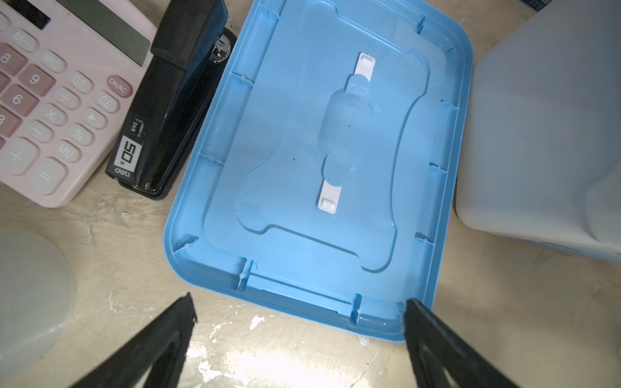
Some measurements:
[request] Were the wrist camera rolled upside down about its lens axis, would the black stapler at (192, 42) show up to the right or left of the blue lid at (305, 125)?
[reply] right
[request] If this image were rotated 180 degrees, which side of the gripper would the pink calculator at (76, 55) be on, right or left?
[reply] right
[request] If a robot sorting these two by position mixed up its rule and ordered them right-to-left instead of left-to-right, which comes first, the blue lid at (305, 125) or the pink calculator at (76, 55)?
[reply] the blue lid
